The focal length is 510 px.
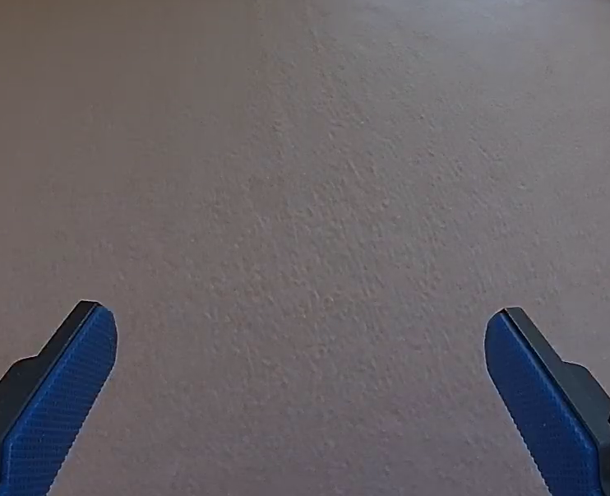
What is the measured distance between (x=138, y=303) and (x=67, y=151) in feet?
0.32

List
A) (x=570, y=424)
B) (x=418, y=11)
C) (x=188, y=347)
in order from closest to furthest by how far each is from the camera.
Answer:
(x=570, y=424), (x=188, y=347), (x=418, y=11)

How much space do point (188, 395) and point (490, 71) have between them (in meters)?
0.29

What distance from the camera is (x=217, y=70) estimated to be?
0.29 m

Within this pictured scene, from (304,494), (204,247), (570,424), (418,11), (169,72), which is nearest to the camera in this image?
(570,424)

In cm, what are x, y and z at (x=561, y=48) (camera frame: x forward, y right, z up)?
(36.0, 21.7, 16.0)

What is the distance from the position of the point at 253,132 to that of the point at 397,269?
0.359 ft

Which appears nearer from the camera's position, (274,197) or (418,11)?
(274,197)

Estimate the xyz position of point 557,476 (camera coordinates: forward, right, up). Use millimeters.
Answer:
(74, 43, -41)

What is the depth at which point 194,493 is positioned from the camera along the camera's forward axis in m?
0.19

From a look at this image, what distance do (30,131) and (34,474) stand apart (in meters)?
0.24

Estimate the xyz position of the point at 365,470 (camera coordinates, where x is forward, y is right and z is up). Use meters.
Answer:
(0.207, 0.026, -0.099)

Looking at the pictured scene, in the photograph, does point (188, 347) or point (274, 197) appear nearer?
point (188, 347)

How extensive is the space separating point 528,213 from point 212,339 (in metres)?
0.19

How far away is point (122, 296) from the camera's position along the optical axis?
22.6 centimetres

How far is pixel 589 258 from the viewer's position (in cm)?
27.1

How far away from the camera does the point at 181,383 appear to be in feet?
0.70

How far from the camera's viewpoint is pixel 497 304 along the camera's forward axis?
0.25 metres

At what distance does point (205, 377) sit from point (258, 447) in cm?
3.9

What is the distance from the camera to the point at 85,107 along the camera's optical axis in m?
0.27

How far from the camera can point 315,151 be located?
277 millimetres

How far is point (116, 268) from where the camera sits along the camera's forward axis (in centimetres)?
23.1

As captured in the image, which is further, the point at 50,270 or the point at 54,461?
the point at 50,270
